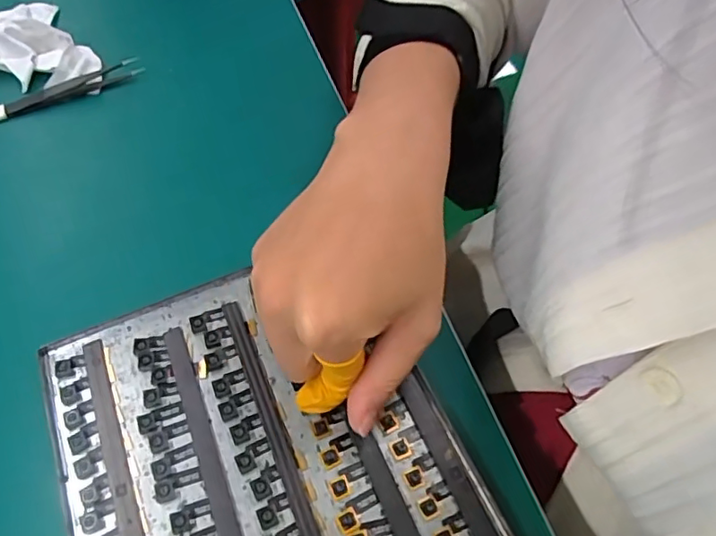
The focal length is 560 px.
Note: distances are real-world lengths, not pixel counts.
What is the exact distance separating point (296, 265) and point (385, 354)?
0.06 meters

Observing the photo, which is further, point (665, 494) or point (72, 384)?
point (72, 384)

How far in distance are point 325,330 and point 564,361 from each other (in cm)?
8.6

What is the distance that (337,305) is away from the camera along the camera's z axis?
21.3 cm

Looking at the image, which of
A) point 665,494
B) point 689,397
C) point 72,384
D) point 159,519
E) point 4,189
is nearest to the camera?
point 689,397

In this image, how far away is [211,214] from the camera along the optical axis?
509 mm

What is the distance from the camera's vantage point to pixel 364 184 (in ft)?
0.76

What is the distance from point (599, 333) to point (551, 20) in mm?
131

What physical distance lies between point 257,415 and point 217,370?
3.1 centimetres

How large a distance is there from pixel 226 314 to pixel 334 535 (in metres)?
0.12

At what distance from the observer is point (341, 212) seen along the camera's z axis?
22.9 cm

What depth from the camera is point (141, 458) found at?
0.854 ft

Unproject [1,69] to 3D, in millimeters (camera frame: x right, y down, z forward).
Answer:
(-271, -151, 382)

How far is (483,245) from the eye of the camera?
1.247 feet

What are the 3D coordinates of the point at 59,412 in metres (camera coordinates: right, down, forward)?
(-0.152, 0.074, 0.266)

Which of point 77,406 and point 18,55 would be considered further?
point 18,55

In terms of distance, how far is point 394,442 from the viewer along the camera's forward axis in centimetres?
27.2

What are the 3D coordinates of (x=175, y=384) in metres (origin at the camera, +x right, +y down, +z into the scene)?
(-0.095, 0.060, 0.279)

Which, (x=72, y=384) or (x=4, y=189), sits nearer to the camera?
(x=72, y=384)

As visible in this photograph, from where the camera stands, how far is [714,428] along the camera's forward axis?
7.71 inches

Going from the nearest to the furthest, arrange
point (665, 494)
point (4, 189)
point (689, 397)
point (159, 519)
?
point (689, 397) < point (665, 494) < point (159, 519) < point (4, 189)

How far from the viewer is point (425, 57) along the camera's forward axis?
10.54 inches
